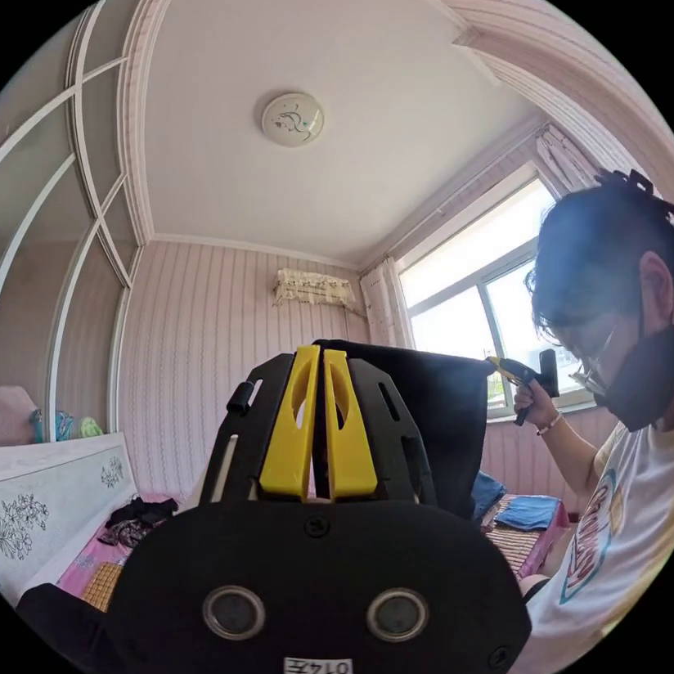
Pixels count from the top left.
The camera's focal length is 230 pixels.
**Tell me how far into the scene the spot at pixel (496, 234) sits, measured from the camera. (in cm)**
The depth is 228.7 cm.

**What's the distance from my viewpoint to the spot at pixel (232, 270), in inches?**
Its depth is about 104.4 in.

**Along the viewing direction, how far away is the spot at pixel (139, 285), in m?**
2.010 m.

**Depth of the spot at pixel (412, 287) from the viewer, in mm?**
Roughly 3391 mm.

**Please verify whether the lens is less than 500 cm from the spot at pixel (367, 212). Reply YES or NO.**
YES

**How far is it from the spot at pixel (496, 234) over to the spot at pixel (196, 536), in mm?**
Around 3285 mm, point to point.

